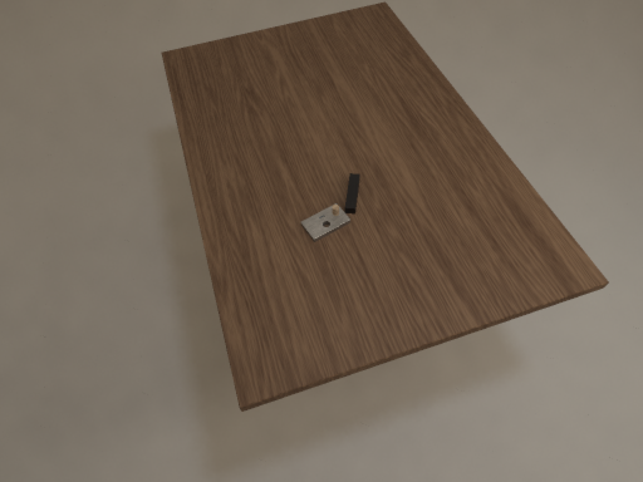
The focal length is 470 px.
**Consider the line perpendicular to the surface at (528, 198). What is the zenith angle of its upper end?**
0°

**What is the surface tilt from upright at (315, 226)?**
90°

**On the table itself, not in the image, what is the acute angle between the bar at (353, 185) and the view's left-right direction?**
82°

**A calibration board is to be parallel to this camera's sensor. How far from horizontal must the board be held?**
35°

